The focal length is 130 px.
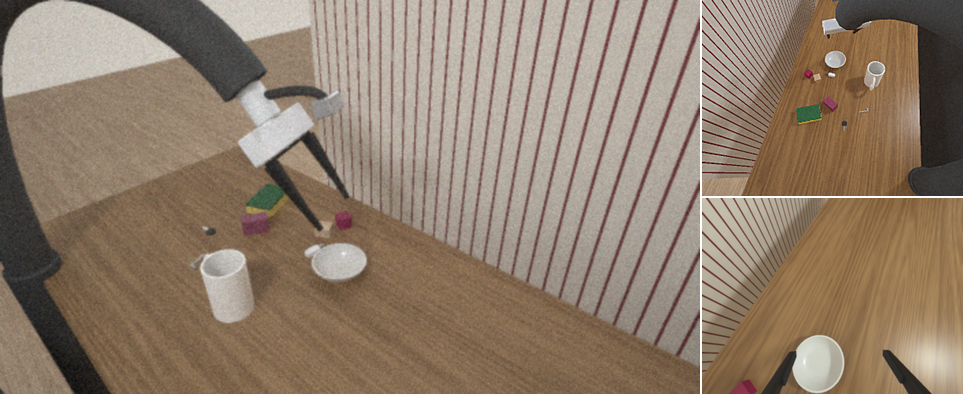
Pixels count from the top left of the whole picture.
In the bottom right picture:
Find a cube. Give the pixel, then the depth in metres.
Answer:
(744, 388), 0.218 metres

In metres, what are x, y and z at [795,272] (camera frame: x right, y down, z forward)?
(-0.097, -0.061, 0.349)

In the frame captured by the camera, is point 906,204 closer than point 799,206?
Yes

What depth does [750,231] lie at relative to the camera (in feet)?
1.88

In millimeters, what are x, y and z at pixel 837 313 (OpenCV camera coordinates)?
(13, 41, 309)

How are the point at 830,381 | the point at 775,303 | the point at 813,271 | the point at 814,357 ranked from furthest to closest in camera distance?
the point at 813,271 > the point at 775,303 > the point at 814,357 > the point at 830,381

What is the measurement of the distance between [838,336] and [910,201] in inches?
23.37

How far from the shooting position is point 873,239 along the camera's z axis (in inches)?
16.40

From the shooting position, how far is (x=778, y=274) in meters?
0.34

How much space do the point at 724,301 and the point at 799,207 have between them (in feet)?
2.30

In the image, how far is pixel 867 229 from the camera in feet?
1.43

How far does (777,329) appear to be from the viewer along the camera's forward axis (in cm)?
28.6

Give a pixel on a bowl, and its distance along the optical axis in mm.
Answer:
[818,364], 259 mm

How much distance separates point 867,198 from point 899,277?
1.189ft

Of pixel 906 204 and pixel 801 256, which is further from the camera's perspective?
pixel 906 204

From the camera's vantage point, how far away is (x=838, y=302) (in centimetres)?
32.0

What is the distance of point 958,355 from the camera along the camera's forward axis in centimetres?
28.5

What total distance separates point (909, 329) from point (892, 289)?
105mm

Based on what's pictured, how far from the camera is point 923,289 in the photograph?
351 mm
